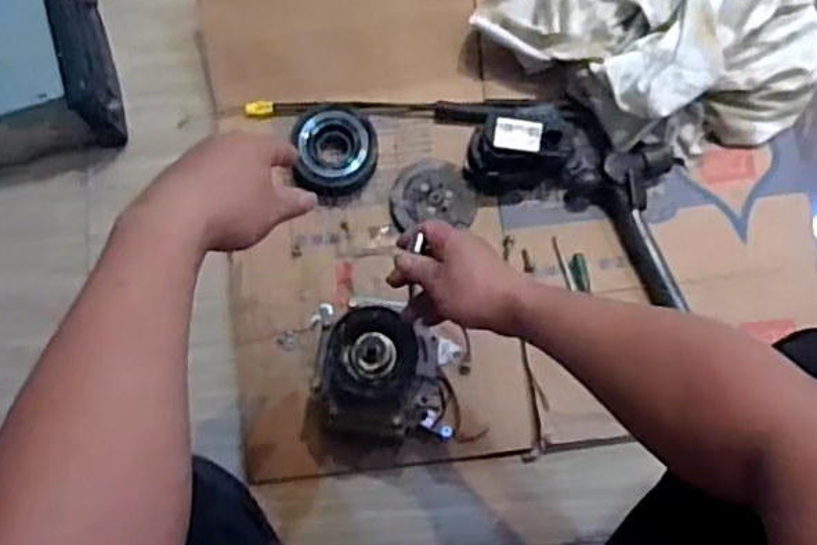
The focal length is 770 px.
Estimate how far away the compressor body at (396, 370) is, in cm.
80.7
